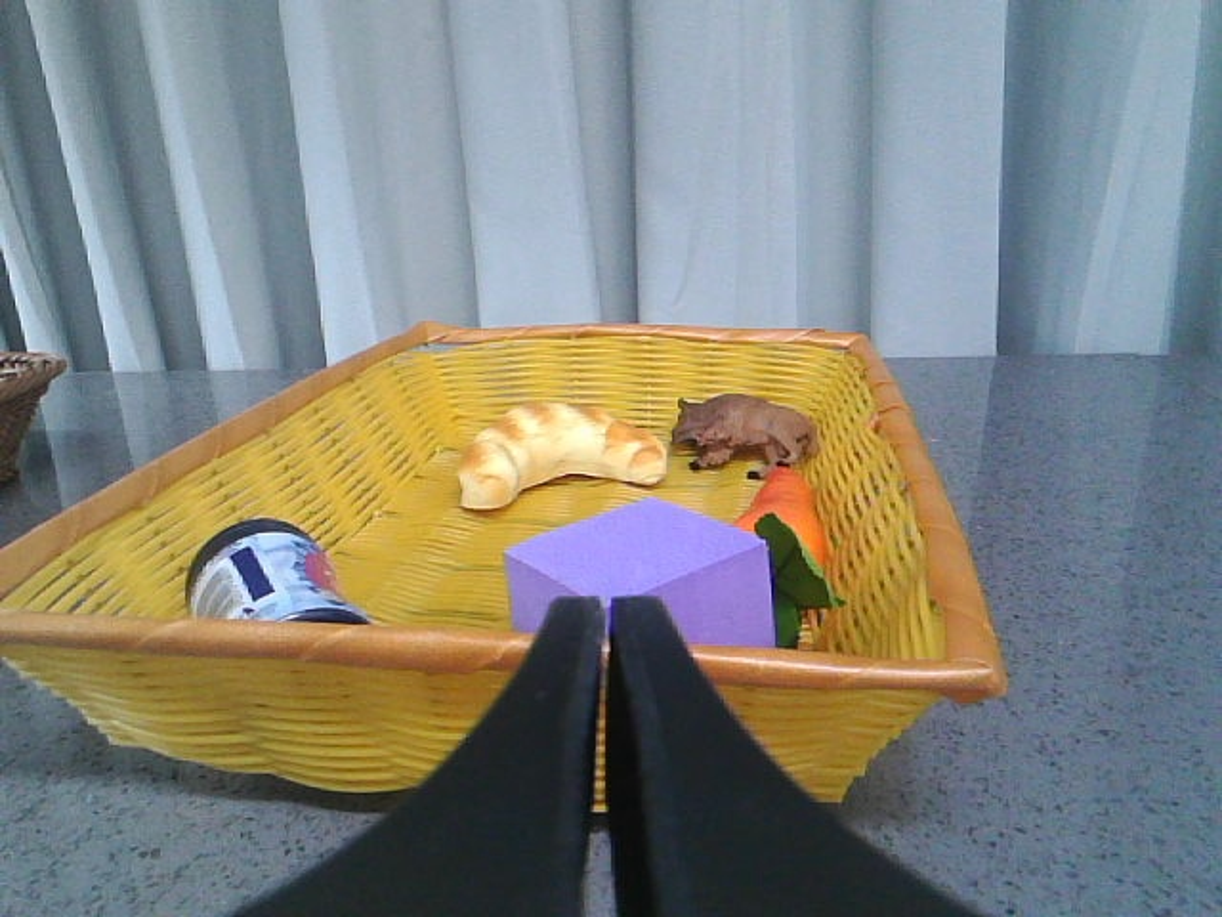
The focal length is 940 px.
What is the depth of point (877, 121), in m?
0.69
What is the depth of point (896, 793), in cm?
28.3
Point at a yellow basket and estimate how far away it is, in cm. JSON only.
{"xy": [350, 457], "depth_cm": 47.0}
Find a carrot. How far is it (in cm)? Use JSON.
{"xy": [787, 495], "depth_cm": 38.2}
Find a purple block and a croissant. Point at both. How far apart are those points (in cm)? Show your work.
Purple block: at (652, 545), depth: about 29.0 cm
Croissant: at (545, 440), depth: about 49.3 cm
Difference across the image: about 5.6 cm
Depth difference = 49.3 - 29.0 = 20.3 cm
Straight-line distance = sqrt(difference across the image^2 + depth difference^2) = sqrt(5.6^2 + 20.3^2) = 21.1 cm
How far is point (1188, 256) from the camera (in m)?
0.71
